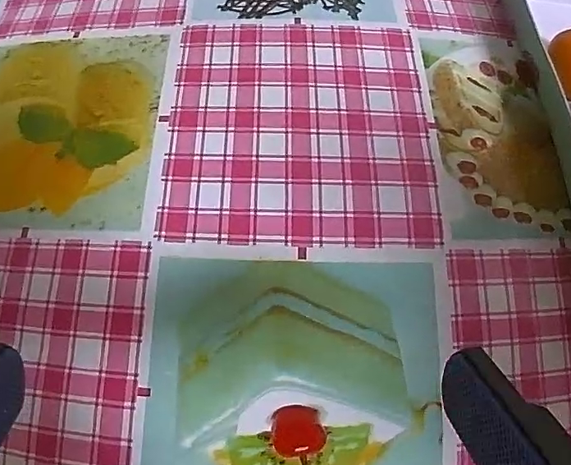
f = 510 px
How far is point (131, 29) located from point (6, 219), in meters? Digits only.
0.121
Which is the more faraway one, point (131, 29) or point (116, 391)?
point (131, 29)
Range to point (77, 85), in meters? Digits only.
0.231
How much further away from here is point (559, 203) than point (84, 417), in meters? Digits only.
0.043
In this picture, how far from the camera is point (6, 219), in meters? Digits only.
0.203
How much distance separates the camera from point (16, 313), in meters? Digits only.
0.186
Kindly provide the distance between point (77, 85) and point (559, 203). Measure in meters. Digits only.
0.243
